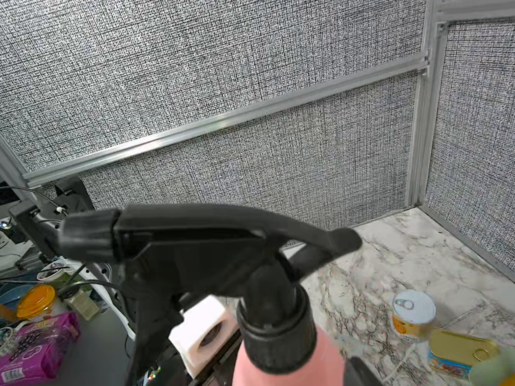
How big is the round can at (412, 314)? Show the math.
Real span ≈ 8.9 cm
Edges: (408, 338), (417, 291)
Span in pixels = √((417 - 408)² + (338 - 291)²) = 48 px
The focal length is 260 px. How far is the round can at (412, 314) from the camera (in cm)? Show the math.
Depth = focal length · real span / span in pixels = 260 · 8.9 / 48 = 48.2 cm
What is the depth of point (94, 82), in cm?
57.2
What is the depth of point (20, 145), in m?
0.61
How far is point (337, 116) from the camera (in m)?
0.71
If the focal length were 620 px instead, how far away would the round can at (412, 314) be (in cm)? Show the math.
Depth = focal length · real span / span in pixels = 620 · 8.9 / 48 = 115.0 cm
